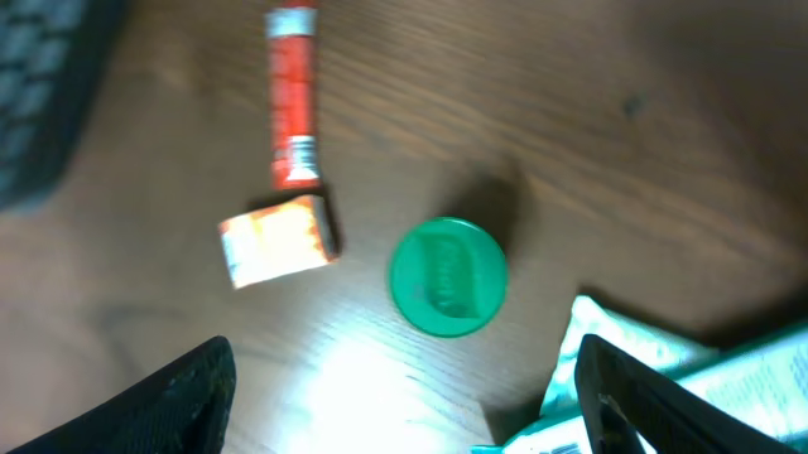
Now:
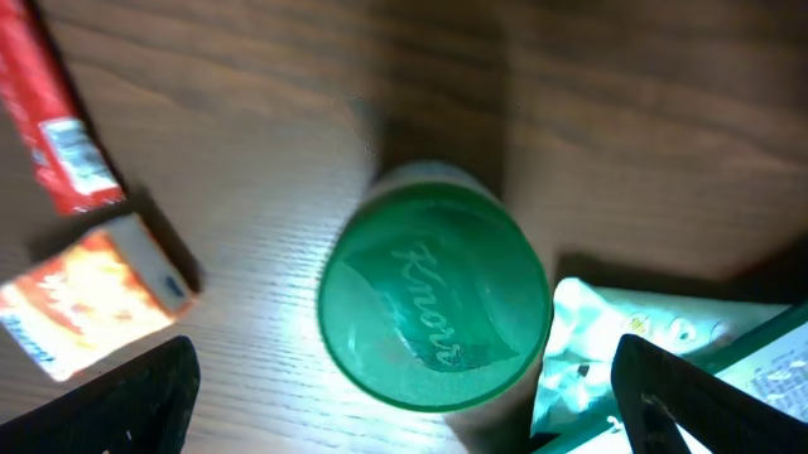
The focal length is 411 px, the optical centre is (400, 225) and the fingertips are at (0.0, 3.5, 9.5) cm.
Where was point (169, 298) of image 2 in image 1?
[327, 249]
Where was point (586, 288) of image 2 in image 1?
[594, 305]
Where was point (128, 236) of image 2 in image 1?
[317, 206]
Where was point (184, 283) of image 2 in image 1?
[334, 247]
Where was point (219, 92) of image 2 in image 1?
[392, 141]
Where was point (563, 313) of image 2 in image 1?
[577, 321]
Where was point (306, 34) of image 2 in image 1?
[452, 120]
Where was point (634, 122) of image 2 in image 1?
[640, 208]
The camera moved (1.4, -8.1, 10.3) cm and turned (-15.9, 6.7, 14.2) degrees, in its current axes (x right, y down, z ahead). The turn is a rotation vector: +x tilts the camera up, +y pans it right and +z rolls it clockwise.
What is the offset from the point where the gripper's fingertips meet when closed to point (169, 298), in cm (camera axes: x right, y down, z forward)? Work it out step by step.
Match in image 1: (327, 249)
Lens distortion: small
Without the rotation = (327, 249) rotated by (15.9, -6.7, -14.2) degrees = (269, 158)
Shift in y = 158 − 298 = -140 px
Pixels from centre = 158 − 225 = -67 px
Depth = (focal length × move down − pixels from centre × move ahead) ÷ shift = (411 × (-8.1) − (-67) × 10.3) ÷ (-140) = (-3329.1 − (-690.1)) ÷ (-140) = -2639 ÷ (-140) = 18.9 cm
Right of the camera = (x − centre x) × depth ÷ focal length = (169 − 400) × 18.9 ÷ 411 = -10.6 cm
Down from the camera = (y − centre y) × depth ÷ focal length = (298 − 225) × 18.9 ÷ 411 = 3.4 cm
From the fingertips = (right, down, depth) − fingertips = (-10.6, 3.4, 18.9) − (0.0, 3.5, 9.5) = (-10.6, -0.1, 9.4) cm
Would closing now pinch that exact spot? no
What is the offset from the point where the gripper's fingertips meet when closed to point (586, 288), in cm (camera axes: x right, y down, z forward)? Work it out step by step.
Match in image 1: (594, 305)
Lens distortion: small
Without the rotation = (594, 305) rotated by (15.9, -6.7, -14.2) degrees = (537, 148)
Shift in y = 148 − 288 = -140 px
Pixels from centre = 148 − 225 = -77 px
Depth = (focal length × move down − pixels from centre × move ahead) ÷ shift = (411 × (-8.1) − (-77) × 10.3) ÷ (-140) = (-3329.1 − (-793.1)) ÷ (-140) = -2536 ÷ (-140) = 18.1 cm
Right of the camera = (x − centre x) × depth ÷ focal length = (586 − 400) × 18.1 ÷ 411 = 8.2 cm
Down from the camera = (y − centre y) × depth ÷ focal length = (288 − 225) × 18.1 ÷ 411 = 2.8 cm
From the fingertips = (right, down, depth) − fingertips = (8.2, 2.8, 18.1) − (0.0, 3.5, 9.5) = (8.2, -0.7, 8.6) cm
Would closing now pinch that exact spot? no
